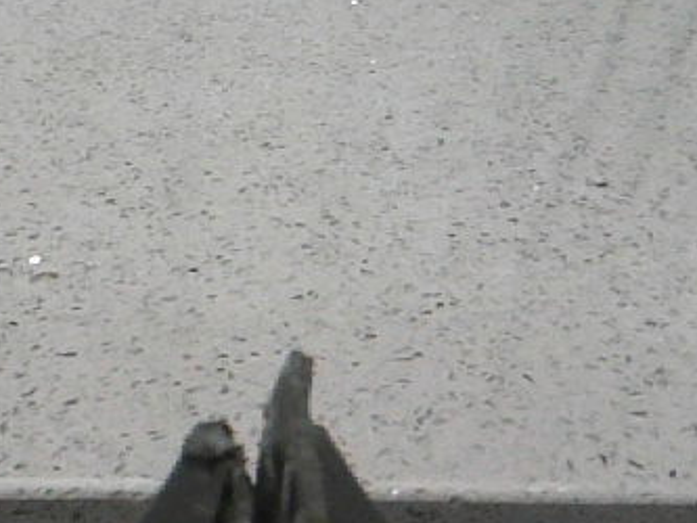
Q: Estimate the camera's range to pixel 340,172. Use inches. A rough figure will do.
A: 11 inches.
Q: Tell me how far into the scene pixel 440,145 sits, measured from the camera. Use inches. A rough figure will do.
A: 11 inches.
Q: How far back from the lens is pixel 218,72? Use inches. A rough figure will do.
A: 13 inches.
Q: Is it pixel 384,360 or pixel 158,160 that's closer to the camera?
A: Pixel 384,360.
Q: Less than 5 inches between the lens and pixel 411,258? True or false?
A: False.
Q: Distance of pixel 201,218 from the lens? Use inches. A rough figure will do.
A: 10 inches.
